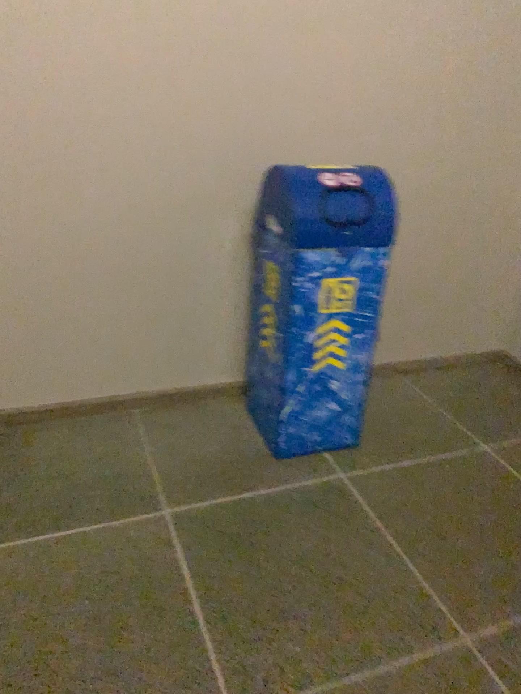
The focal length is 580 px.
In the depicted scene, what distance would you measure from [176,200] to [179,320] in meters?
0.51

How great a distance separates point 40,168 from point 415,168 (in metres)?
1.56

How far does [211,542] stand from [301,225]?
1064 mm

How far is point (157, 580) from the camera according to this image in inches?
66.9

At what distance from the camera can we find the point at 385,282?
2783 millimetres

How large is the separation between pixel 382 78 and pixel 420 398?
1429 mm

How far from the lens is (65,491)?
2.02 m

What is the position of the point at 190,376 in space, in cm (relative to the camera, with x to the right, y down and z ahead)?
(-31, 17, 260)

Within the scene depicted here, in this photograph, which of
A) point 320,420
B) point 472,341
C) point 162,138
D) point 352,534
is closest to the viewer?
point 352,534

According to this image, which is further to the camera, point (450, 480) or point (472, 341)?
point (472, 341)

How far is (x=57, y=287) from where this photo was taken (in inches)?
87.3

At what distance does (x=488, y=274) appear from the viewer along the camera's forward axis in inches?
118

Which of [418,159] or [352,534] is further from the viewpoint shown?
[418,159]

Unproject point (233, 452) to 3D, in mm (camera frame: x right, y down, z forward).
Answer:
(-103, 447, 2279)

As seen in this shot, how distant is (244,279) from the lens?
96.9 inches

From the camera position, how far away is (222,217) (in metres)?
2.34

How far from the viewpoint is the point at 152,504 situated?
1982 mm

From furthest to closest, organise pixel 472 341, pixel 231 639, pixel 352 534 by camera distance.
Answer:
pixel 472 341 > pixel 352 534 > pixel 231 639

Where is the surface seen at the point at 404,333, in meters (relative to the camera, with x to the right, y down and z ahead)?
(0.74, -0.03, 2.96)

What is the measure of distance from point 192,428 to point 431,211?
1.48 metres

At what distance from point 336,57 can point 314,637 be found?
2.01m

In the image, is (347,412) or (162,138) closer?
(162,138)

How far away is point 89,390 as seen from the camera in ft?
8.06
